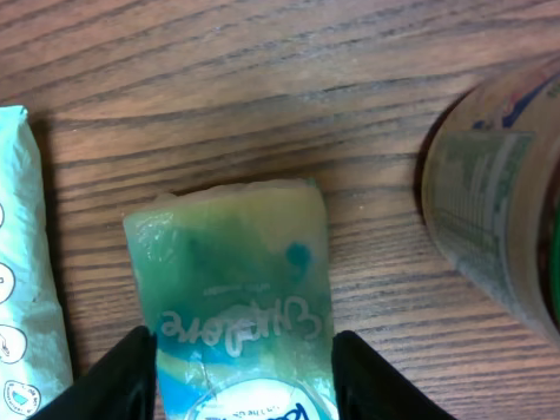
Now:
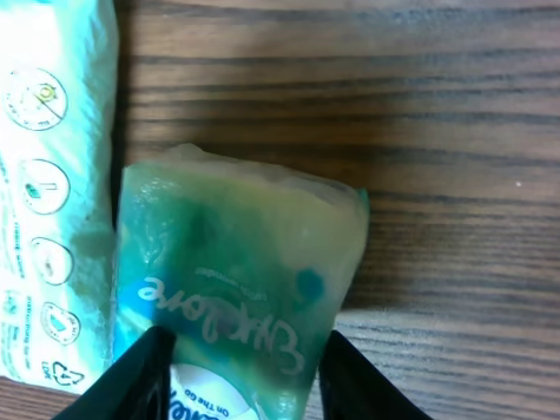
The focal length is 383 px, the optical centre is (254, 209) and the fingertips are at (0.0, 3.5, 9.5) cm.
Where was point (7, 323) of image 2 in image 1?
out of view
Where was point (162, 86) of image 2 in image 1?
[82, 183]
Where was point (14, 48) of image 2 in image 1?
out of view
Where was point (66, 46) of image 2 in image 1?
out of view
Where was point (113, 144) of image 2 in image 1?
[48, 236]
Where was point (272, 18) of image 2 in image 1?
[157, 120]
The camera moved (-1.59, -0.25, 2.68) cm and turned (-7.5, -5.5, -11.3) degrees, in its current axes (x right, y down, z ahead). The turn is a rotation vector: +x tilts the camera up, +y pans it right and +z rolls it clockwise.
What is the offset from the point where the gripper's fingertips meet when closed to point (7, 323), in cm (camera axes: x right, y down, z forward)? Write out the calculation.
Match in image 1: out of view, so can't triangulate
Depth by eye ≈ 10.4 cm
Right of the camera = (x − centre x) × depth / focal length = (7 − 254) × 10.4 / 383 = -6.7 cm
Down from the camera = (y − centre y) × depth / focal length = (323 − 209) × 10.4 / 383 = 3.1 cm
Offset = (right, down, depth) − fingertips = (-6.7, 3.1, 10.4) − (0.0, 3.5, 9.5) = (-6.7, -0.4, 0.9) cm
Between the fingers? no
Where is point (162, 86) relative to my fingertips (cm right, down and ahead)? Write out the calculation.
Match in image 1: (82, 183)
Lens distortion: small
Without the rotation = (82, 183) rotated by (7.5, 5.5, 11.3) degrees = (134, 105)
Disparity in x = 134 − 162 = -28 px
Pixels from centre = 134 − 254 = -120 px
Depth = (focal length × move right − pixels from centre × move ahead) / disparity = (383 × (-1.59) − (-120) × 2.68) / (-28) = (-608.97 − (-321.6)) / (-28) = -287.37 / (-28) = 10.3 cm
Right of the camera = (x − centre x) × depth / focal length = (162 − 254) × 10.3 / 383 = -2.5 cm
Down from the camera = (y − centre y) × depth / focal length = (86 − 209) × 10.3 / 383 = -3.3 cm
Offset = (right, down, depth) − fingertips = (-2.5, -3.3, 10.3) − (0.0, 3.5, 9.5) = (-2.5, -6.8, 0.8) cm
Between the fingers? no
